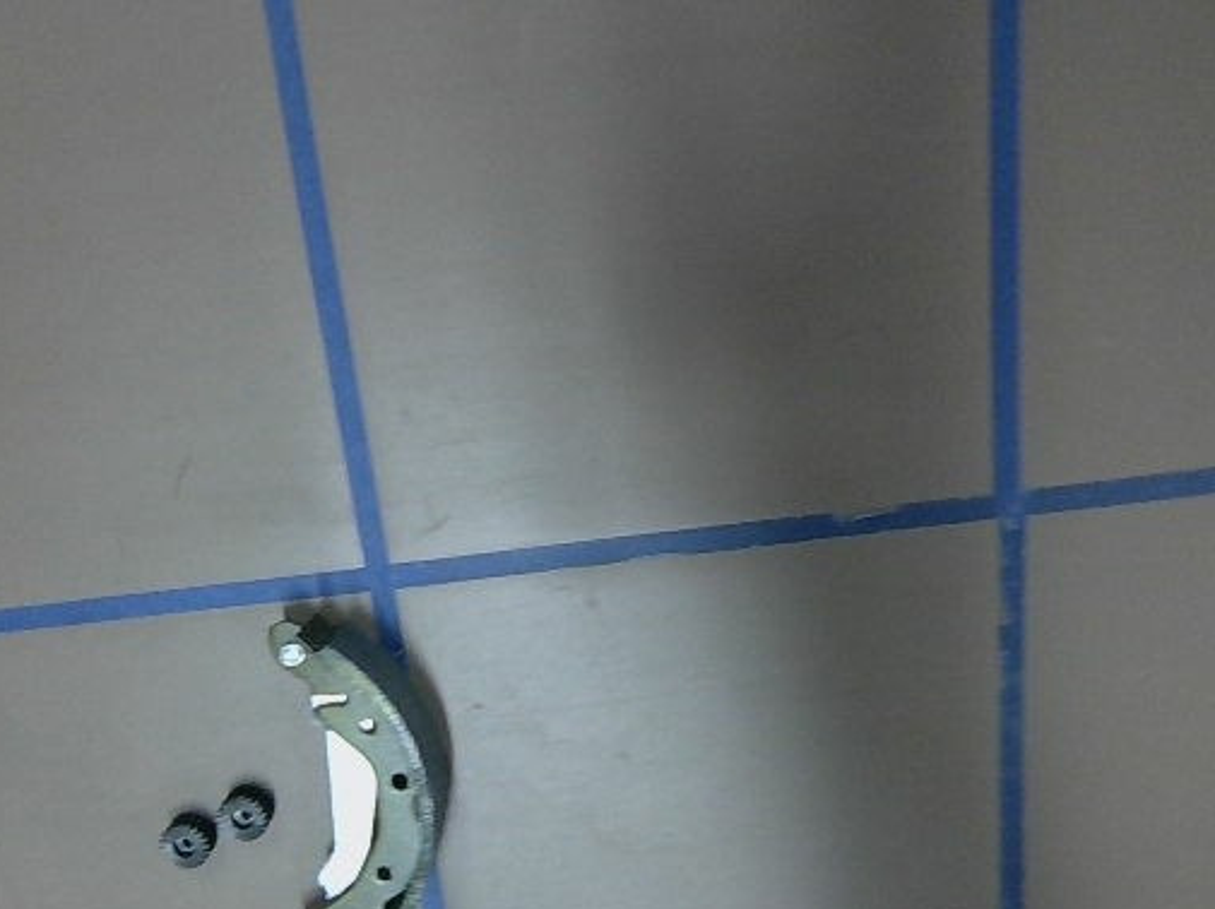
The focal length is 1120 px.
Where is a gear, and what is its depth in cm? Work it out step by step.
Pixel: (191, 840)
Opposite edges: (170, 858), (211, 817)
Size in the image = √((211 - 170)² + (858 - 817)²) = 58 px
Physical size ≈ 2.3 cm
Depth = focal length · physical size / size in the image = 1120 · 2.3 / 58 = 44.4 cm
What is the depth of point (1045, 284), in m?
0.394
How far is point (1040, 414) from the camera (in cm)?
40.7
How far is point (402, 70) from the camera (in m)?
0.388
